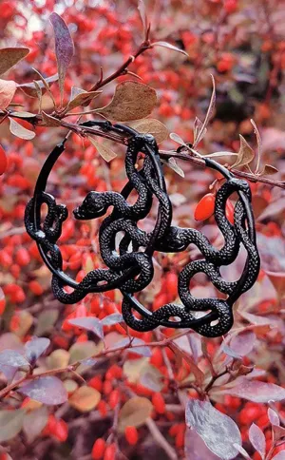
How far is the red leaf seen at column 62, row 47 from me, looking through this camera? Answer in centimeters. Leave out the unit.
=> 29.1
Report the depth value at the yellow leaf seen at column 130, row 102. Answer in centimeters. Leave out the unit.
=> 28.5
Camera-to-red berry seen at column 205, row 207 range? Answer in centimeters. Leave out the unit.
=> 29.7
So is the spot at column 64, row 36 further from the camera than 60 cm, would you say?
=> No.
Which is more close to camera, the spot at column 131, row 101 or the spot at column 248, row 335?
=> spot at column 131, row 101
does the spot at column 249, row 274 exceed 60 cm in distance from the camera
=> No.
